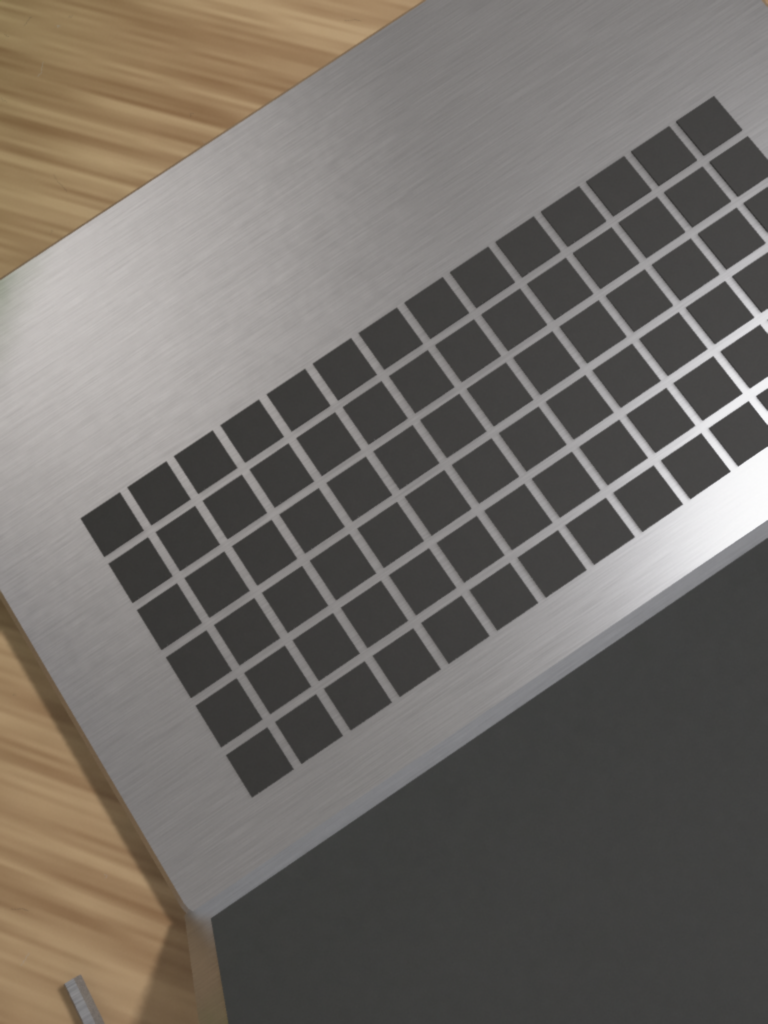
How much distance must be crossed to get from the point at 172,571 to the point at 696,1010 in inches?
8.80

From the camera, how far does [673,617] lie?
0.38 metres

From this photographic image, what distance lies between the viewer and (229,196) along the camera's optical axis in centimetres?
44.1

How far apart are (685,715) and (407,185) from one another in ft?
0.69

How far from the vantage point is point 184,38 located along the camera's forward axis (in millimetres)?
470

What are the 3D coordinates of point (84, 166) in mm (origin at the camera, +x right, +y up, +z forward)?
(-112, 129, 463)

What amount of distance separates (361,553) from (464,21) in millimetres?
198

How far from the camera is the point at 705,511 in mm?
401

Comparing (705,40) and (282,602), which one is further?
(705,40)

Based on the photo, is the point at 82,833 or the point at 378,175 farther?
the point at 378,175

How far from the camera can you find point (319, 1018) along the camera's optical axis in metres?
0.32

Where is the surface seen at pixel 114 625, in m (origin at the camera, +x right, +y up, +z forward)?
(-0.090, -0.038, 0.412)

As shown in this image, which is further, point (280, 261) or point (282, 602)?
point (280, 261)

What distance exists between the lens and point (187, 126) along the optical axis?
0.46 metres

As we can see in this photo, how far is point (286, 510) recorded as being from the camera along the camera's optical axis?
1.358 feet

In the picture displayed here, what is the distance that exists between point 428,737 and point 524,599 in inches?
2.12

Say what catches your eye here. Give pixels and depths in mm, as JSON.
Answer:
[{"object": "laptop", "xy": [428, 521], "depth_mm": 408}]

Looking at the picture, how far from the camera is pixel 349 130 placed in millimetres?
442
